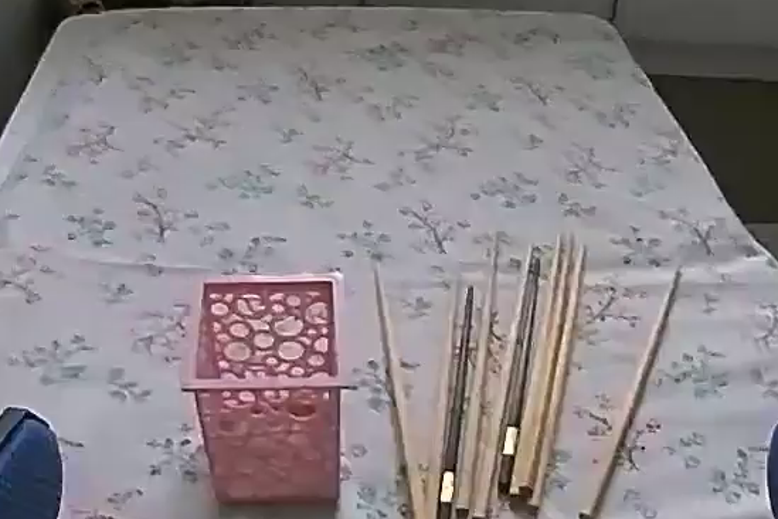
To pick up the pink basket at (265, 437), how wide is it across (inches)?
3
